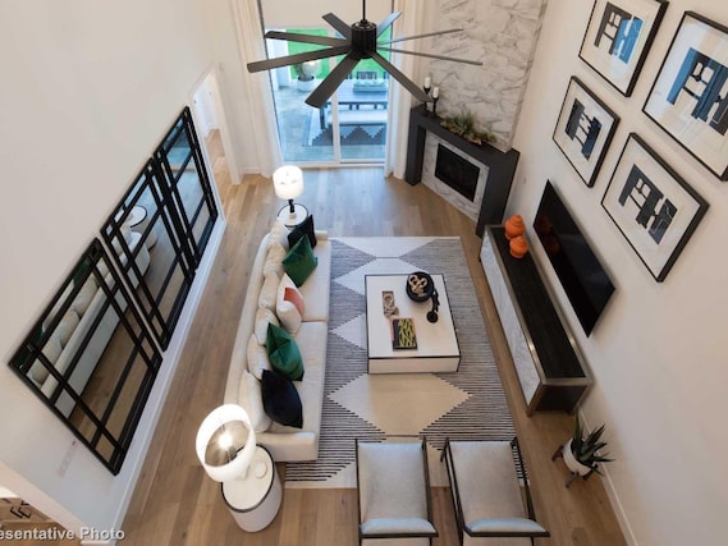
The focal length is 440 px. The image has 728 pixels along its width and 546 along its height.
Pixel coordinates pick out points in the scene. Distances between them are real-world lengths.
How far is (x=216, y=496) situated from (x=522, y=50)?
519 cm

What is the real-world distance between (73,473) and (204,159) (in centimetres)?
364

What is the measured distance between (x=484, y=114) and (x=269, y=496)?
4.71 m

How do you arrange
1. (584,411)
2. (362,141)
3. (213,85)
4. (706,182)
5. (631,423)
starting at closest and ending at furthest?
1. (706,182)
2. (631,423)
3. (584,411)
4. (213,85)
5. (362,141)

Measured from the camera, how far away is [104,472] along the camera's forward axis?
3273mm

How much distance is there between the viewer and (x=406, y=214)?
625cm

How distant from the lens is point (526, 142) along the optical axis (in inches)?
199

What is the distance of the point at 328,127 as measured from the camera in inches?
289

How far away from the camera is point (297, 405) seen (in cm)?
338

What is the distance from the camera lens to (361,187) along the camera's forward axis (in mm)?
6773

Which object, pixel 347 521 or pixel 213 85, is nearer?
pixel 347 521

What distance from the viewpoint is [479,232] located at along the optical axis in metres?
5.85

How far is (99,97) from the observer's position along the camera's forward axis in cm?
315

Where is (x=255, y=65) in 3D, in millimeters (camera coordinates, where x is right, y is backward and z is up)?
(-647, -2597, 1233)

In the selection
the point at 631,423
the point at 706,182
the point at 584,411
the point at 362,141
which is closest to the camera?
the point at 706,182

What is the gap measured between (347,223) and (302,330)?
2.27 m

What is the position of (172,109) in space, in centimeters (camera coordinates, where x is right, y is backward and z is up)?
(-192, -435, 164)

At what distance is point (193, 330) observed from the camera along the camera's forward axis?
476 centimetres

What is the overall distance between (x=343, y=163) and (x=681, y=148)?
5.14 m

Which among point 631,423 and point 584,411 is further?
point 584,411

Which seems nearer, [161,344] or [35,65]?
[35,65]

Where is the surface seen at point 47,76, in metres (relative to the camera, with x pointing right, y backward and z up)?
(-1.94, -2.67, 1.21)

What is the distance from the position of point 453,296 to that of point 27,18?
433 cm
